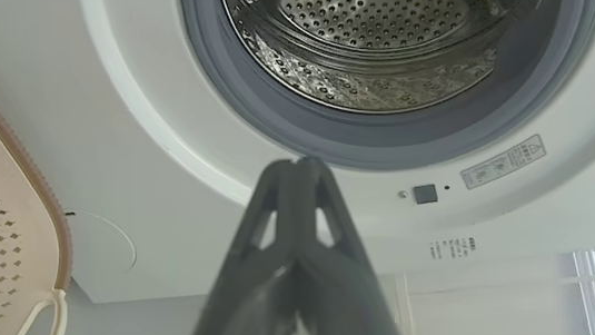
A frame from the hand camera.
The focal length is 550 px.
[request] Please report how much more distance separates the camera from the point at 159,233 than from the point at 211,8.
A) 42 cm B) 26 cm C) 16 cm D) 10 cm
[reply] C) 16 cm
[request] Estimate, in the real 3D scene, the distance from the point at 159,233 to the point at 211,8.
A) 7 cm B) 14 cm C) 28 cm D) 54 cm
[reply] C) 28 cm
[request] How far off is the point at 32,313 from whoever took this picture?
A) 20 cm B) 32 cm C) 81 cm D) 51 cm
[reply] D) 51 cm
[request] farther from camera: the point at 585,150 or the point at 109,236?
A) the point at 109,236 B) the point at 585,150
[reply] A) the point at 109,236
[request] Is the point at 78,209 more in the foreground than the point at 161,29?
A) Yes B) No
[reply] B) No
